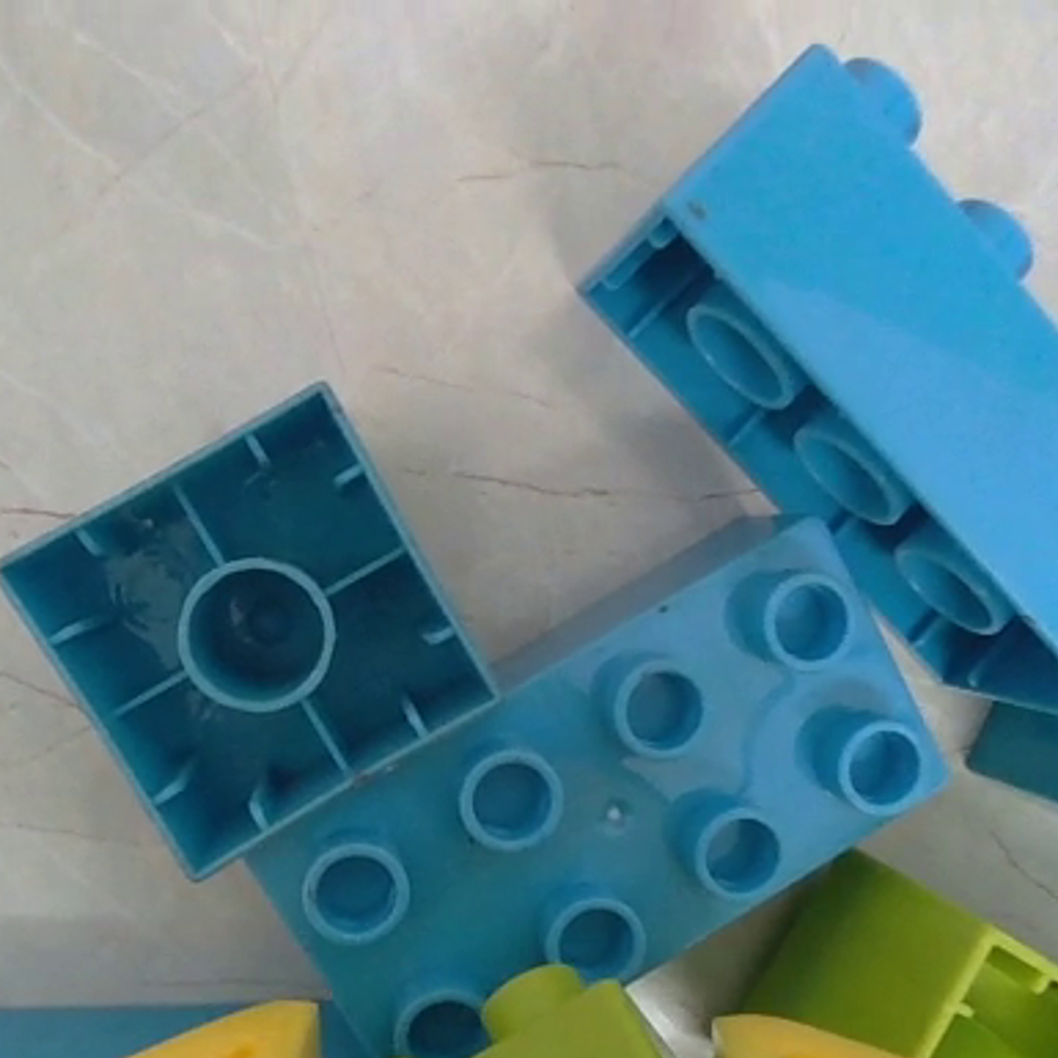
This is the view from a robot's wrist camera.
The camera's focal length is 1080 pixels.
| the blue brick at column 245, row 619 physical width (mm) | 31 |
